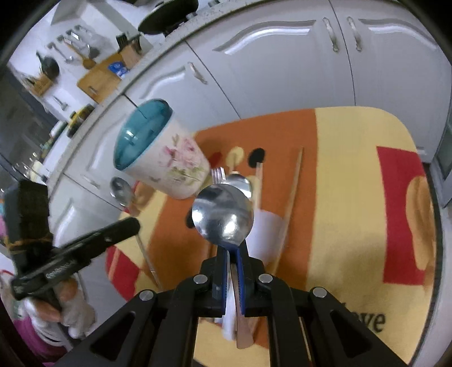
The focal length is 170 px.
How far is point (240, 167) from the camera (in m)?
0.25
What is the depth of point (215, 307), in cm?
6.6
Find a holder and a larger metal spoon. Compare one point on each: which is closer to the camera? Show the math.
Holder: pixel (169, 166), depth ≈ 21.9 cm
Larger metal spoon: pixel (223, 214), depth ≈ 11.0 cm
Depths: 11.0 < 21.9
Answer: larger metal spoon
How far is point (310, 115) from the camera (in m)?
0.23
